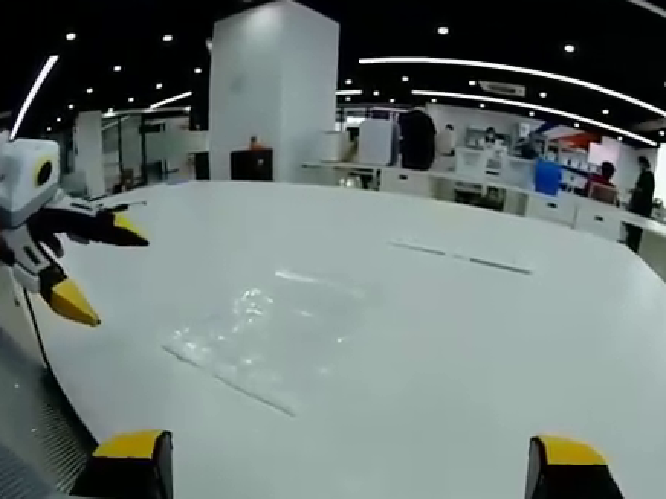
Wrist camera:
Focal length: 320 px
Operator: From this vantage point, how far off is the point at (344, 99)?
Robot: The estimated depth of the point at (344, 99) from the camera is 210.2in.
Operator: From this vantage point, how far off is the point at (162, 122)?
Robot: The estimated depth of the point at (162, 122) from the camera is 199.0in.
Operator: From this vantage point, how far off is the point at (437, 446)?
Robot: The estimated depth of the point at (437, 446) from the camera is 7.6in.
Operator: From this vantage point, how far off is the point at (488, 408)?
Robot: The estimated depth of the point at (488, 408) from the camera is 8.9in.
